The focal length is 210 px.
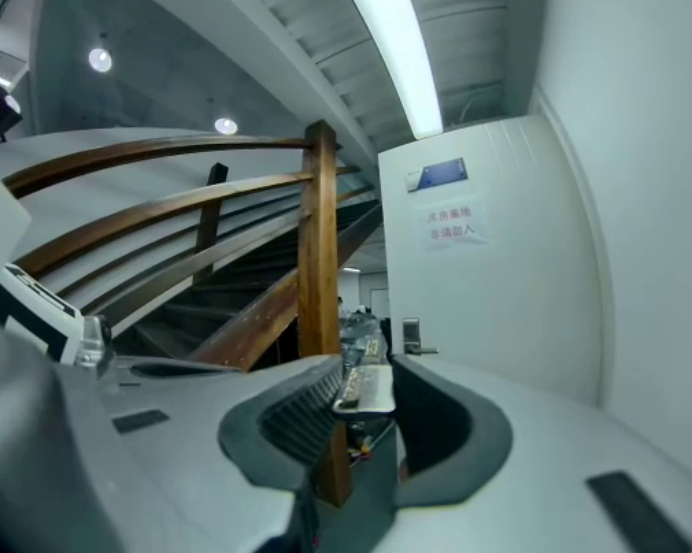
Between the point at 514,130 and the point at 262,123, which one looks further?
the point at 262,123

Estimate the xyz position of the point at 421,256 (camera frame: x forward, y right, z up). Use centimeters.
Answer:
(82.9, 31.6, 8.0)

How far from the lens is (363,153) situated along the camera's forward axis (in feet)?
4.627

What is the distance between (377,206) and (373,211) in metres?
0.186

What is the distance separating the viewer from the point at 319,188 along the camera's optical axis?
1012 mm

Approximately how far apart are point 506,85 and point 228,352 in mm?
2024

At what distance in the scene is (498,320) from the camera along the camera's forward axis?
2.140ft

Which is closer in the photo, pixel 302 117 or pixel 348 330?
pixel 302 117

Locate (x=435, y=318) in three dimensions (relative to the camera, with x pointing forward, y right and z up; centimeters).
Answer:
(78.7, 35.5, -17.5)

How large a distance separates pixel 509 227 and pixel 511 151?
0.350m

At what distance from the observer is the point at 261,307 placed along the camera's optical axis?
0.846 m

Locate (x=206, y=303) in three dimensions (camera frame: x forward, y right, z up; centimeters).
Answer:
(136.5, -99.9, -20.7)

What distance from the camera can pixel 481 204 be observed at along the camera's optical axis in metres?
0.693

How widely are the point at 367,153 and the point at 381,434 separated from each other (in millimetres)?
2274

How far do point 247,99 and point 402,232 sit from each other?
74.28 inches

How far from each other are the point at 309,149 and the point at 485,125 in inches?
37.67

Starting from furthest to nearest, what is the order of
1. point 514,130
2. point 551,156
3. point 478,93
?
point 478,93 → point 514,130 → point 551,156

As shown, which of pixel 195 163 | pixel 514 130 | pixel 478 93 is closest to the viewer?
pixel 514 130

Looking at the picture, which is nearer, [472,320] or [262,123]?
[472,320]

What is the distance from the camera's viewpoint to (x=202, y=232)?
1.733 meters

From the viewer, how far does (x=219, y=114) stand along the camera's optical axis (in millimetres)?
1520

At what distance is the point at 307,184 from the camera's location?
1060 millimetres

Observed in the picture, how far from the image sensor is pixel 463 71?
0.767m
